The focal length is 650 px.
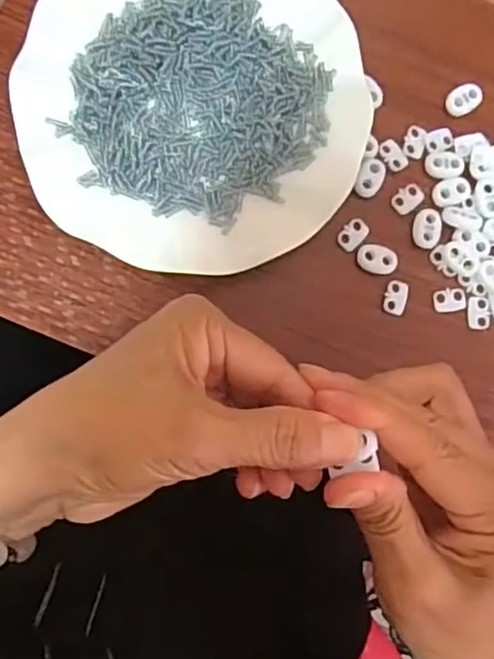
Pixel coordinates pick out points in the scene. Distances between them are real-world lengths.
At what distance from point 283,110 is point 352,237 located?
0.263ft

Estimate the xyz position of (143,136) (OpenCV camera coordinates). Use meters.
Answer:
(-0.057, -0.106, 0.351)

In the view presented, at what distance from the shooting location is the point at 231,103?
357mm

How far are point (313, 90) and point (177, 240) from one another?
114 mm

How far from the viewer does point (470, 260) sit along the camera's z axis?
36.5 centimetres

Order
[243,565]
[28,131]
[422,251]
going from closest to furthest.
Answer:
1. [28,131]
2. [422,251]
3. [243,565]

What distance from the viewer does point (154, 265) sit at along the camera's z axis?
1.108 ft

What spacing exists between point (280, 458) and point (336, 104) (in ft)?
0.726

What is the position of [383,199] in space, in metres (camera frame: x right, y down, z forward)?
(0.078, -0.075, 0.371)

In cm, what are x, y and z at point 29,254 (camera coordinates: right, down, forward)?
(-11.9, -4.1, 35.1)

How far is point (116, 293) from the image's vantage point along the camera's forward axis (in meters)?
0.355

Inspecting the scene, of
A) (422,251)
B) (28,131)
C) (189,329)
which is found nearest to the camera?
(189,329)

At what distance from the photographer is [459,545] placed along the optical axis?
242 mm

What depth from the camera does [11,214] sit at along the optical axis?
0.354m

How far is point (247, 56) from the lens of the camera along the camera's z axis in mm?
357

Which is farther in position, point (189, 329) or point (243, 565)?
point (243, 565)

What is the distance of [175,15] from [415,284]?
0.653 ft

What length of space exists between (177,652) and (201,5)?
0.365m

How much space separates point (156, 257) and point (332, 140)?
11.7 centimetres

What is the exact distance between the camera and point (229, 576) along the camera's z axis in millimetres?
402

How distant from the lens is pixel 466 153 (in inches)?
14.67

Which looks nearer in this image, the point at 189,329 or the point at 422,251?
the point at 189,329

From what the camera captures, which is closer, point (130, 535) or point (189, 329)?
point (189, 329)
